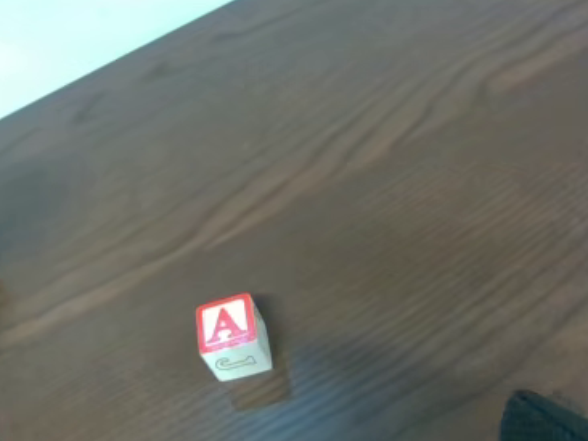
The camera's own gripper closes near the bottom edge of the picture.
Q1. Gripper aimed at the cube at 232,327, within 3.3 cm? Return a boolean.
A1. False

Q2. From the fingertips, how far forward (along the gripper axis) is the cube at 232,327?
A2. 14.7 cm.

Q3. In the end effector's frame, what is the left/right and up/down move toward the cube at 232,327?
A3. 0.5 cm left, 7.4 cm down.

